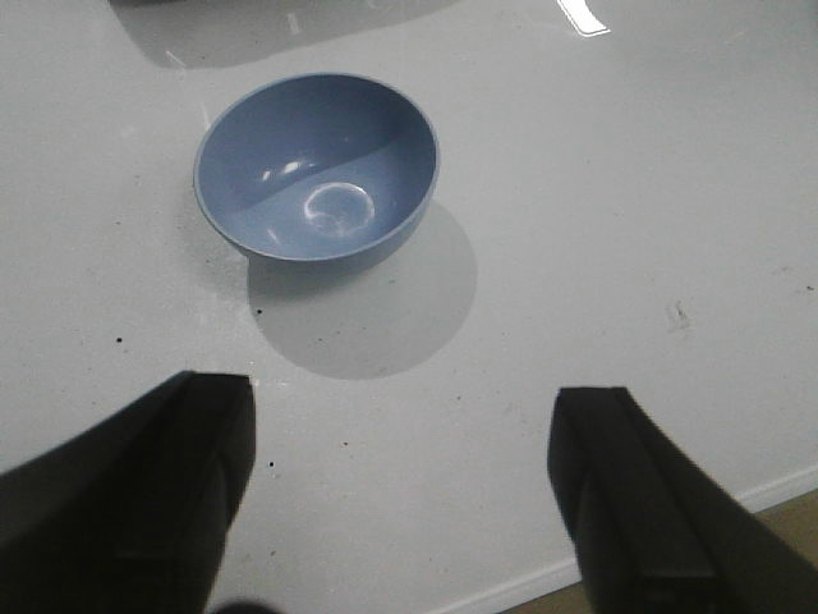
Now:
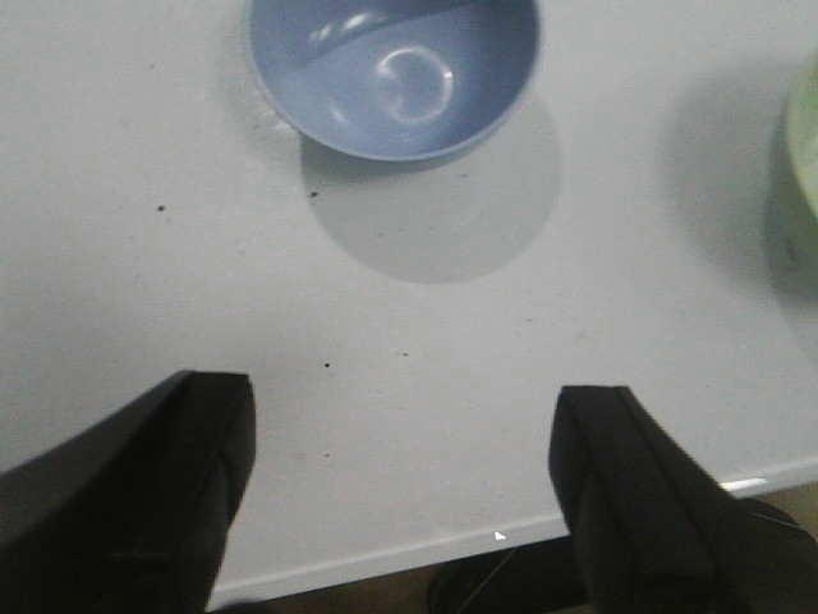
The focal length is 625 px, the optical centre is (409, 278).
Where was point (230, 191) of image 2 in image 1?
[183, 317]
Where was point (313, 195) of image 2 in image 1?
[259, 312]
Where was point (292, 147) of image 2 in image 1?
[239, 275]
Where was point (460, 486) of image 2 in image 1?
[407, 568]
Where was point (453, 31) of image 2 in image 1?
[370, 169]
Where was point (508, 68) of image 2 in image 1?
[413, 188]
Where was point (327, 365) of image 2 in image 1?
[271, 464]
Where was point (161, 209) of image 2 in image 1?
[119, 340]
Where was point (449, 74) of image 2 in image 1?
[369, 198]
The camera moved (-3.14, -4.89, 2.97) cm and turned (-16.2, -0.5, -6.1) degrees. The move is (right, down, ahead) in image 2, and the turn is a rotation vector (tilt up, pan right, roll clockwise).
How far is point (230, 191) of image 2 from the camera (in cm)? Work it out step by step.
Same point in image 1: (183, 317)
Lens distortion: small
Corrected for the turn = (183, 317) rotated by (16.2, 0.5, 6.1) degrees = (190, 113)
Parallax in y = 113 - 191 = -78 px
Pixels from centre = 113 - 278 = -165 px
Depth = (focal length * move down - pixels from centre * move ahead) / parallax = (625 * (-4.89) - (-165) * 2.97) / (-78) = (-3056.25 - (-490.05)) / (-78) = -2566.2 / (-78) = 32.9 cm
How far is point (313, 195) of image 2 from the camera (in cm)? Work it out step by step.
Same point in image 1: (259, 312)
Lens distortion: small
Corrected for the turn = (259, 312) rotated by (16.2, 0.5, 6.1) degrees = (267, 117)
Parallax in y = 117 - 195 = -78 px
Pixels from centre = 117 - 278 = -161 px
Depth = (focal length * move down - pixels from centre * move ahead) / parallax = (625 * (-4.89) - (-161) * 2.97) / (-78) = (-3056.25 - (-478.17)) / (-78) = -2578.08 / (-78) = 33.1 cm
